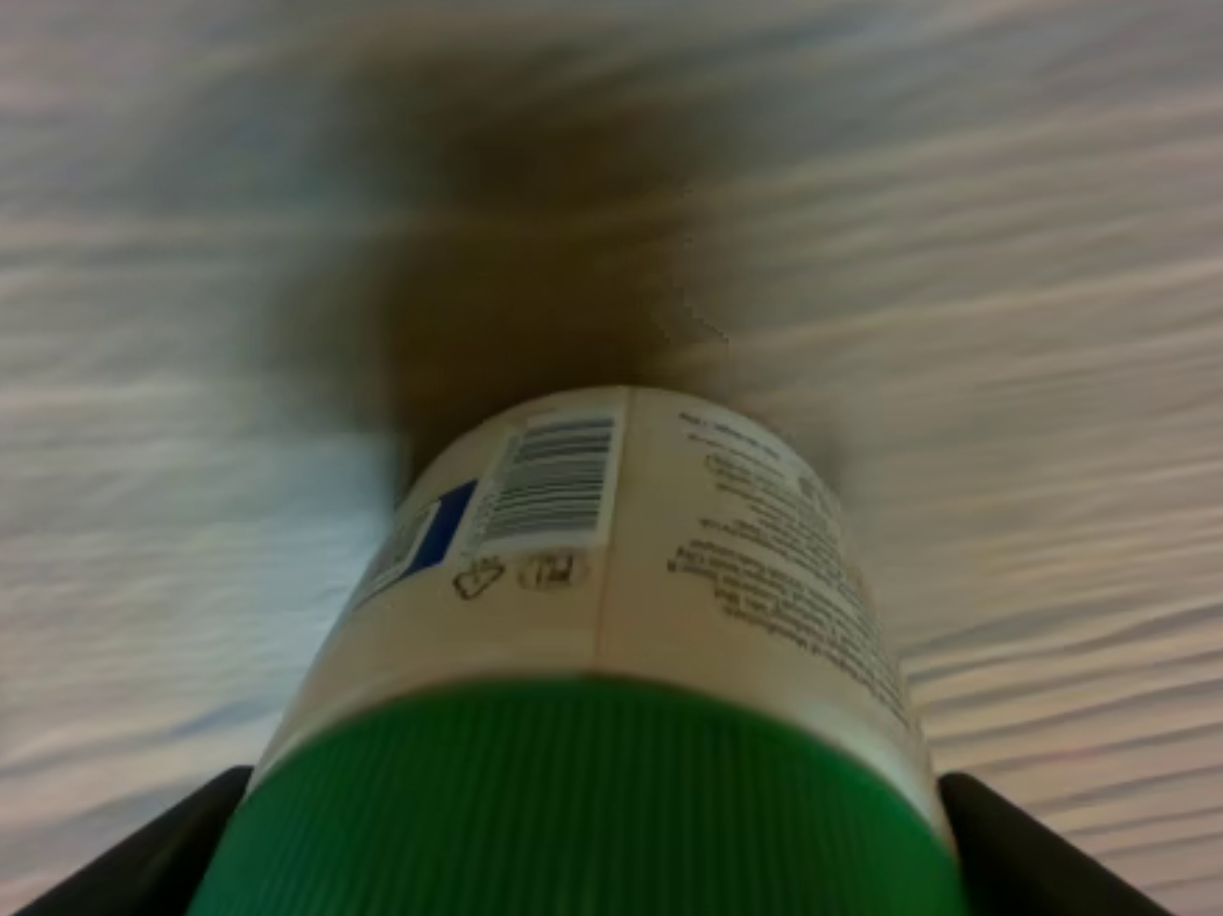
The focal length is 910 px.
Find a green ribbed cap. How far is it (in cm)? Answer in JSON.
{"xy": [590, 833], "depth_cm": 5.7}
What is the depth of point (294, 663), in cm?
14.1
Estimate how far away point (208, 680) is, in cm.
14.1
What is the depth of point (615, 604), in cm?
7.5
